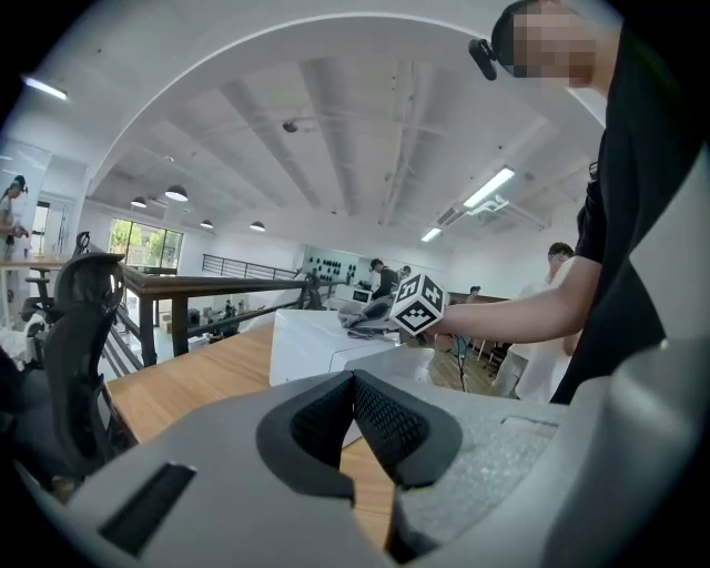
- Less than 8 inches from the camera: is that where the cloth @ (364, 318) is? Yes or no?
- No
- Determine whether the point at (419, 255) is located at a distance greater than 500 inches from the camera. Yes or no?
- No
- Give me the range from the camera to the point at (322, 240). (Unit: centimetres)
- That's 582.4 centimetres.
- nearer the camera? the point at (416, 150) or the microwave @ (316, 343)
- The microwave @ (316, 343) is closest.
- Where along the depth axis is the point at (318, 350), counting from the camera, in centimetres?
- Around 28.6 centimetres.
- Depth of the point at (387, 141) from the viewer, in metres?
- Depth: 2.308 metres.
